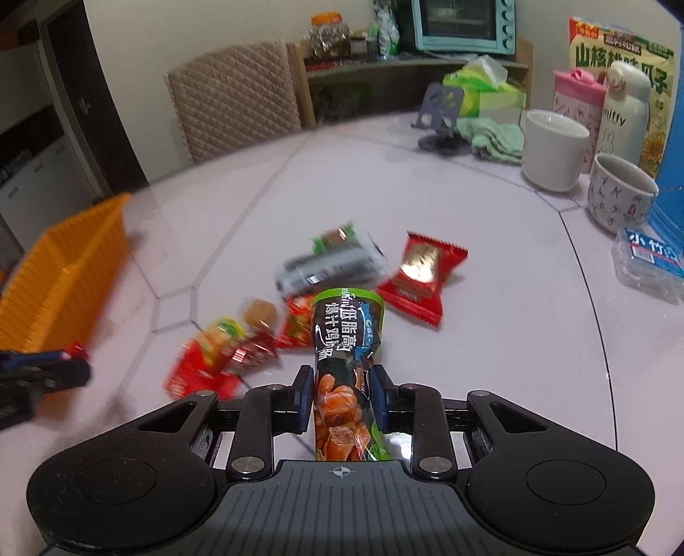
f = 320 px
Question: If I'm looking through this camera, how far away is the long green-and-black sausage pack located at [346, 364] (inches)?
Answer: Depth: 5.8 inches.

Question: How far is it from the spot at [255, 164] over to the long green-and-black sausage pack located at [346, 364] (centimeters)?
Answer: Roughly 42.0 centimeters in a straight line.

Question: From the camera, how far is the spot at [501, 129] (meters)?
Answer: Depth: 0.388 meters.

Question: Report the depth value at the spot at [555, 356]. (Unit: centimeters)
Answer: The camera is 19.2 centimeters from the spot at [555, 356].

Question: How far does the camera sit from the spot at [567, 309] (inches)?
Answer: It's 8.5 inches away.

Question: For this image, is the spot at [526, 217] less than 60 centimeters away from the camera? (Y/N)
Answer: Y

